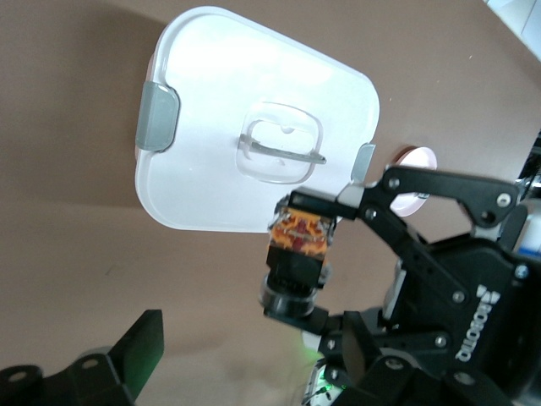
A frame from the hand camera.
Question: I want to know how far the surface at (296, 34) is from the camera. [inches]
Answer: 21.1 inches

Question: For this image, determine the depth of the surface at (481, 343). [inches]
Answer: 6.7 inches

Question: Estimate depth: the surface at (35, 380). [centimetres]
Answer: 9.8 centimetres

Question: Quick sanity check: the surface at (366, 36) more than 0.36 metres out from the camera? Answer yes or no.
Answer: Yes

